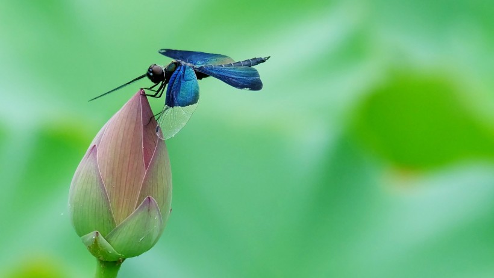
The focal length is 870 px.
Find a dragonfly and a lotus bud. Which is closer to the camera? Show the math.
Dragonfly: pixel (188, 85), depth ≈ 28.7 cm
Lotus bud: pixel (123, 185), depth ≈ 25.4 cm
Depths: 25.4 < 28.7
Closer: lotus bud
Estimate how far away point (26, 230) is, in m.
0.350
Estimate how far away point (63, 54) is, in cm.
38.5
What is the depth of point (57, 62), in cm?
38.4
